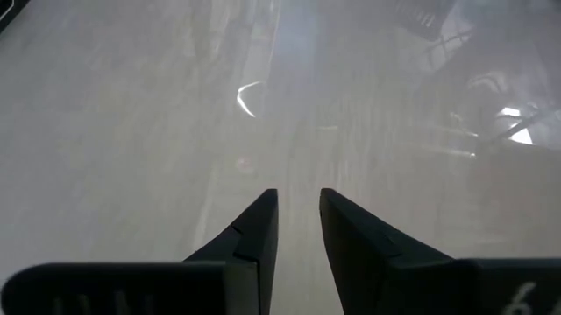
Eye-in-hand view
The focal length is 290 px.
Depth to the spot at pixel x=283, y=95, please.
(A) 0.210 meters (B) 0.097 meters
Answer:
A
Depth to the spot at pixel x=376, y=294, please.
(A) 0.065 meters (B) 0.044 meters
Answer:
A
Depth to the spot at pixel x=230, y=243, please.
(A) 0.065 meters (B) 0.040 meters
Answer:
A
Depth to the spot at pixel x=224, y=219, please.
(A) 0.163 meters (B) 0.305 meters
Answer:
A
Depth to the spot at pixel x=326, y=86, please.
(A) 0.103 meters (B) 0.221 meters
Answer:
B
